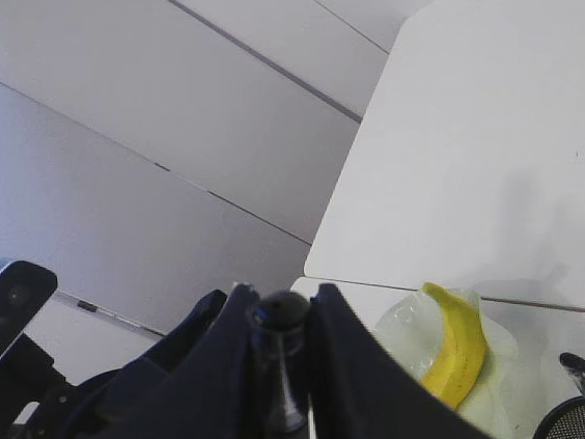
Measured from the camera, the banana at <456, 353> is 501 mm away.
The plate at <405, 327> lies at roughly 583 mm from the camera.
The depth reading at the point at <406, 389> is 77 mm.
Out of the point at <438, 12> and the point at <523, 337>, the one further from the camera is the point at <438, 12>.
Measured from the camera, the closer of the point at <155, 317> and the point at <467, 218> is the point at <467, 218>.
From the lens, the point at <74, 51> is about 1305 mm away.
